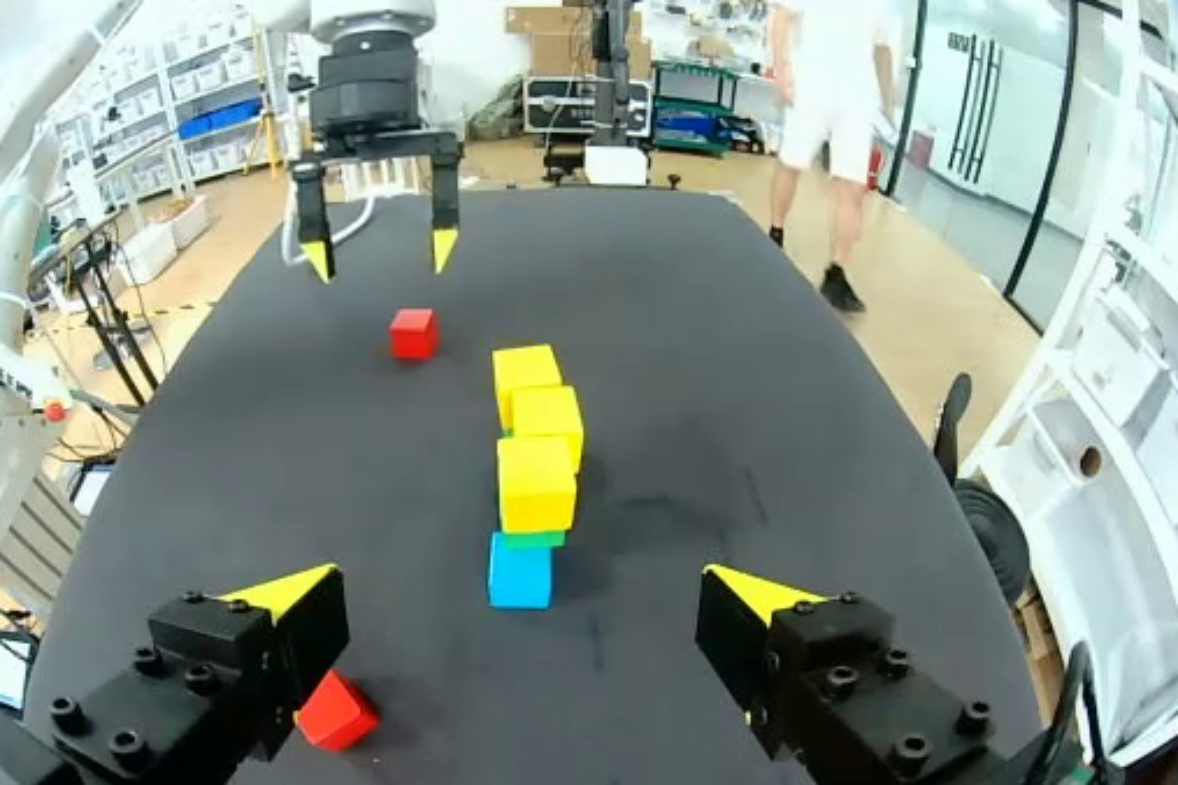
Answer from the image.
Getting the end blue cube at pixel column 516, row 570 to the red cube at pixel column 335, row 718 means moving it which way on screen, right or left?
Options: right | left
left
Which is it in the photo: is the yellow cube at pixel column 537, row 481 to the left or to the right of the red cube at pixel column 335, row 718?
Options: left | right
right
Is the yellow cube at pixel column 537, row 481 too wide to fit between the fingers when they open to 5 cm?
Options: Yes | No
No
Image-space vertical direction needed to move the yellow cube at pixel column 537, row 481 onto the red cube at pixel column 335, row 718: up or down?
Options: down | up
down
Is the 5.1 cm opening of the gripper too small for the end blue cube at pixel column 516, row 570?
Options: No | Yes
No
